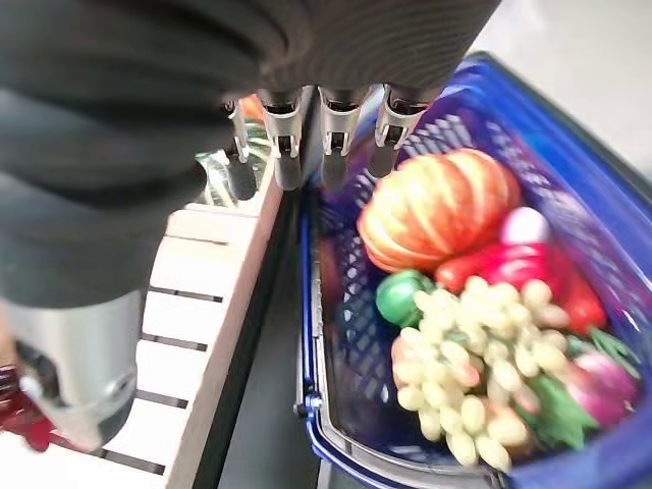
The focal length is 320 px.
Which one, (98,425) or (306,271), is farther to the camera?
(306,271)

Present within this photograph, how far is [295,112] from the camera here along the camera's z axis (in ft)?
0.417

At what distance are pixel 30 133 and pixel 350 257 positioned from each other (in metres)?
0.440

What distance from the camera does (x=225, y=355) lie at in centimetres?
32.1

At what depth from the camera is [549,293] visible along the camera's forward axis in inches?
13.00

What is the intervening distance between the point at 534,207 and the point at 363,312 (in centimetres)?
24.4

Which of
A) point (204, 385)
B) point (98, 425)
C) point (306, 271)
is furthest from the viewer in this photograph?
point (306, 271)

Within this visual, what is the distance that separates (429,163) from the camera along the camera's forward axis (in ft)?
1.319

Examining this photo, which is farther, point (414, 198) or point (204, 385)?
point (414, 198)

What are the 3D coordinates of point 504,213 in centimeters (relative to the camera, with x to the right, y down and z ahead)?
(24.2, -5.7, 40.2)

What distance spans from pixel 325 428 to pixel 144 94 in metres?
0.293

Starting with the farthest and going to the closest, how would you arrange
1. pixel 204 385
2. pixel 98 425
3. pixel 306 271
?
pixel 306 271 → pixel 204 385 → pixel 98 425

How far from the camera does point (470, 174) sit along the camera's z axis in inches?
15.83

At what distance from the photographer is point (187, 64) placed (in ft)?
0.160

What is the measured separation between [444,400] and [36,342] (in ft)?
1.084

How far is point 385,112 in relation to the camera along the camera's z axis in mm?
132

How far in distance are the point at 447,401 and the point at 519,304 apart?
0.122 metres

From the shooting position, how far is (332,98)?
117 millimetres

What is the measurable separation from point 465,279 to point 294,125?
13.21 inches

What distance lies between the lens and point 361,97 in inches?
4.68

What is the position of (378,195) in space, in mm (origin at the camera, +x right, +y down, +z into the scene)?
(92, -86, 429)

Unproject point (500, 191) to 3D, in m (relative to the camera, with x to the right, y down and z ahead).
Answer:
(0.235, -0.084, 0.398)

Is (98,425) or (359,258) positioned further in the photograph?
(359,258)
